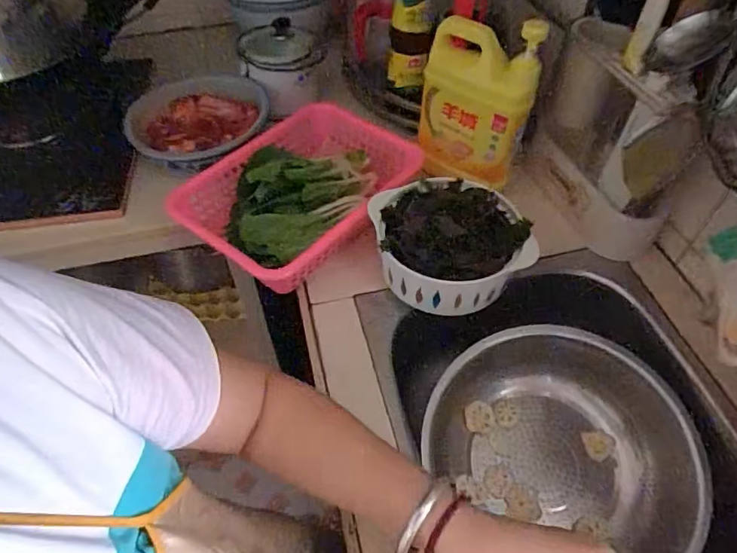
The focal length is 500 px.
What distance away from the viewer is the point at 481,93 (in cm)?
64.4

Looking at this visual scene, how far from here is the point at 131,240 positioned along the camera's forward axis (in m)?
0.721

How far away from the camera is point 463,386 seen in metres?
0.655

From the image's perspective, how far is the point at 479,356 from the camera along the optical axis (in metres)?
0.637

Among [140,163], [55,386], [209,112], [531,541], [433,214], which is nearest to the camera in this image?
[55,386]

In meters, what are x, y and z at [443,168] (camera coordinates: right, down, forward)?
(0.110, -0.159, 0.739)

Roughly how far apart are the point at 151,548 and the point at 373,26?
0.852 metres

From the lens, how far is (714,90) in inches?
18.82

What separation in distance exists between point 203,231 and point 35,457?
0.423m

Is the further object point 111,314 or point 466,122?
point 466,122

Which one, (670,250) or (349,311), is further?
(349,311)

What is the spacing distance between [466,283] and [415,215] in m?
0.103

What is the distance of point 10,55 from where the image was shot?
67.9cm

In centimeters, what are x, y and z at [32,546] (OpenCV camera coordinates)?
(-13.6, 10.9, 20.3)

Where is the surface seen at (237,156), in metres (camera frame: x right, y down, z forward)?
(-0.186, -0.171, 0.715)

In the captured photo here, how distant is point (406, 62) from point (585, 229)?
398 mm

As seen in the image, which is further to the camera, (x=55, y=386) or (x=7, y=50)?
(x=7, y=50)

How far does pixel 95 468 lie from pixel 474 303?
43.3 centimetres

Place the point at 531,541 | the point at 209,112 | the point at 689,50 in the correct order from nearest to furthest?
the point at 531,541, the point at 689,50, the point at 209,112

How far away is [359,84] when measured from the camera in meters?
0.873

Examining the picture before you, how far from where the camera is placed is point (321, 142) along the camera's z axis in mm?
748

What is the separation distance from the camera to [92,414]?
0.790ft

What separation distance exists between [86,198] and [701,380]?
845 millimetres
